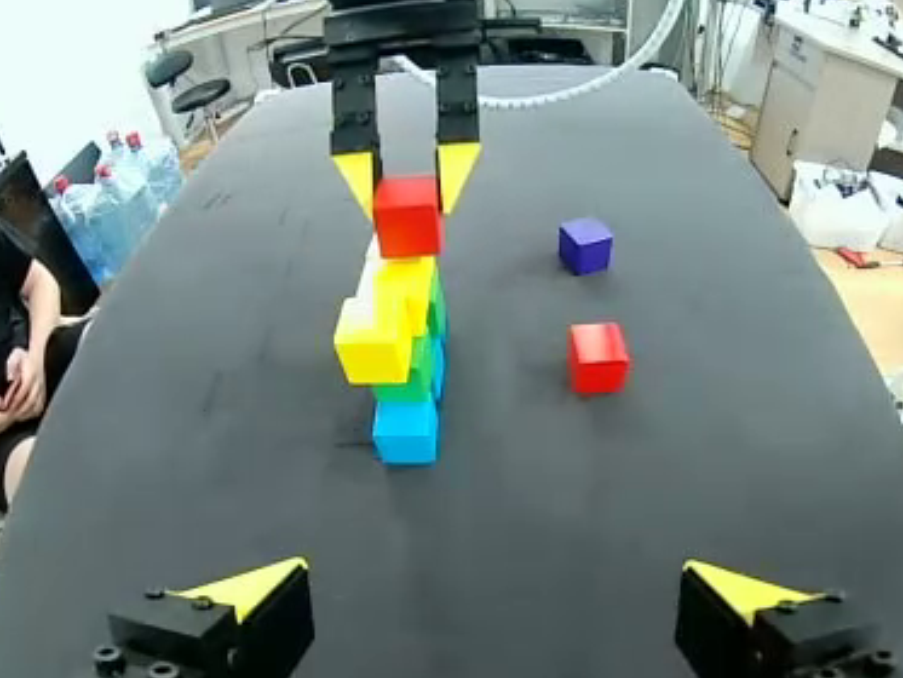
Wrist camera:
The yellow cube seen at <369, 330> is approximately 1.4 inches in width.
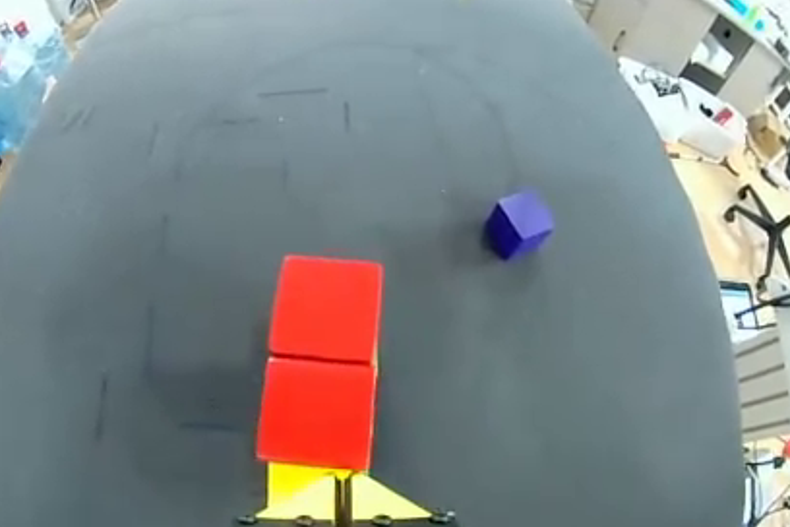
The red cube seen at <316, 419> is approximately 1.2 inches in width.
